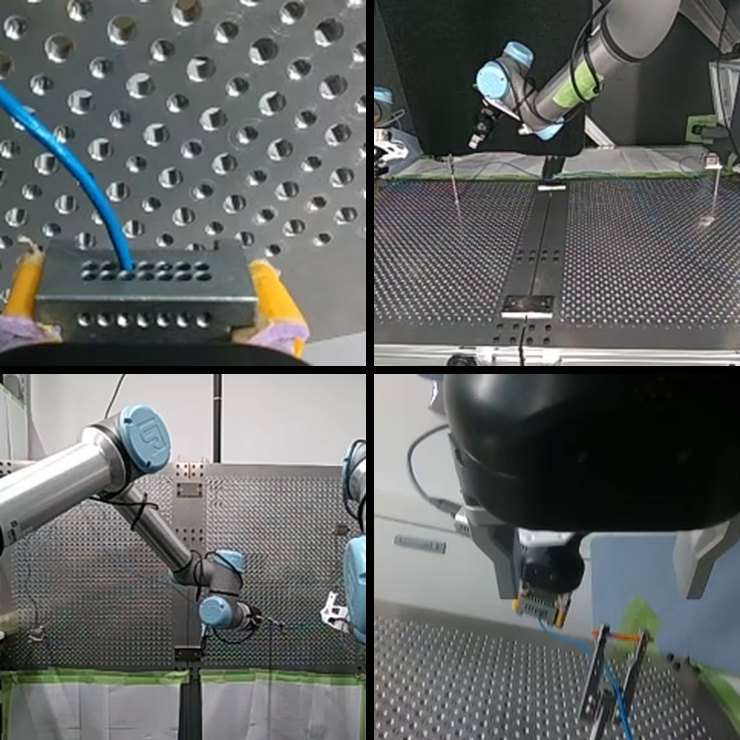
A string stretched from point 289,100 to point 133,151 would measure 2.2 in.
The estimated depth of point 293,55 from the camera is 7.8 in.
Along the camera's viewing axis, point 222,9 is 7.3 in out.
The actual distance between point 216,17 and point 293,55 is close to 1.1 in.
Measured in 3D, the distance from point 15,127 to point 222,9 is 3.0 in.
